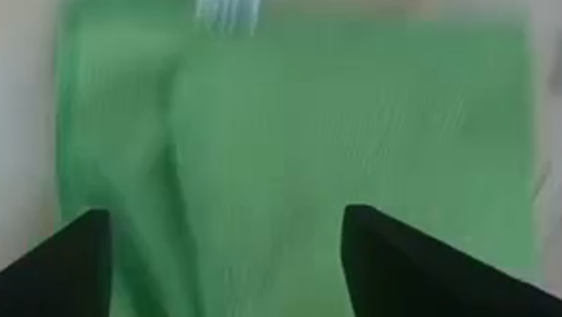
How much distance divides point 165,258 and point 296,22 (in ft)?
0.277

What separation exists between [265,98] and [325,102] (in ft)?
0.064

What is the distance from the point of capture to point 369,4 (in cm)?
22.4

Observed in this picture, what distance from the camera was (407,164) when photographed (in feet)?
0.654

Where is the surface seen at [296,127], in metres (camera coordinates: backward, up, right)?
(-0.179, 0.009, 0.004)

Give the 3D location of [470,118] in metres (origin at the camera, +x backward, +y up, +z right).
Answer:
(-0.213, 0.013, 0.059)

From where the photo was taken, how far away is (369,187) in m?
0.191

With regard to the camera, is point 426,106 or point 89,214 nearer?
point 89,214

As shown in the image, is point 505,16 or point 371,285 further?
point 505,16

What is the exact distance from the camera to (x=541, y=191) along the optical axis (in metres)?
0.251

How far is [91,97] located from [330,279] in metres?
0.083

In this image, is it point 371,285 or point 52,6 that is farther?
point 52,6

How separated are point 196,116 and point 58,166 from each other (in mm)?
40

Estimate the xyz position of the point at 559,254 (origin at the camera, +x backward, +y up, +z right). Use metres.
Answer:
(-0.252, -0.035, 0.100)

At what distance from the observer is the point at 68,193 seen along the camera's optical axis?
0.161m

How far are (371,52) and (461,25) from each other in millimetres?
40

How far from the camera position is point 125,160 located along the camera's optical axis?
0.159 m

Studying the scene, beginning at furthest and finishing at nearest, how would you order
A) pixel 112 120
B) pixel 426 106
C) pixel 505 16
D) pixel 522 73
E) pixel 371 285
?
pixel 505 16 > pixel 522 73 > pixel 426 106 > pixel 112 120 > pixel 371 285

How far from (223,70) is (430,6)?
9.9cm

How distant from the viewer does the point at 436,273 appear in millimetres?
82

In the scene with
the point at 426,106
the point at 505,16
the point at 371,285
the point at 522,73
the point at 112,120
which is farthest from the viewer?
the point at 505,16

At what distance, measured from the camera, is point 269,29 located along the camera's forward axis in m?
0.187

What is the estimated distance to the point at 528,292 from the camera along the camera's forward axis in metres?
0.079
